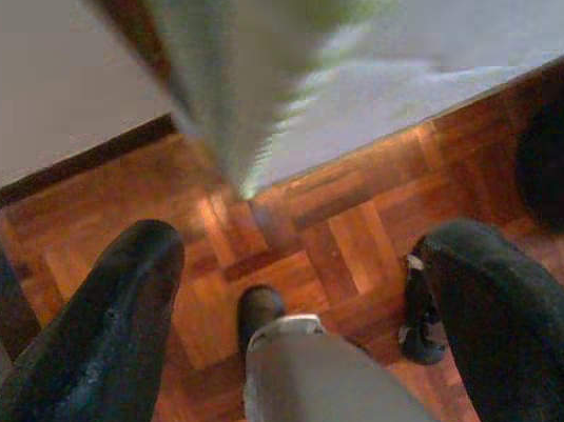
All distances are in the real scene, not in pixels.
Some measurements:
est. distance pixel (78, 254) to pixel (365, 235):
41.5 cm.
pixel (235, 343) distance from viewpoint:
62.6 cm.
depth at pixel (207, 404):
62.8 cm.
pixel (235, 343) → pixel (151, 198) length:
24.3 cm.
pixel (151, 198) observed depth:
60.7 cm.
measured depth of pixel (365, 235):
63.8 cm.
